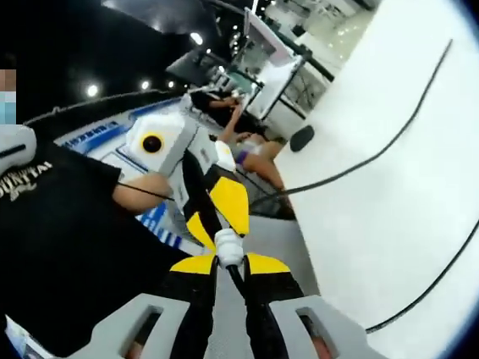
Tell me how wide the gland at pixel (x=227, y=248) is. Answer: 1.8 centimetres
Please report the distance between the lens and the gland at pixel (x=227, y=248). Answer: Its depth is about 11.2 centimetres.
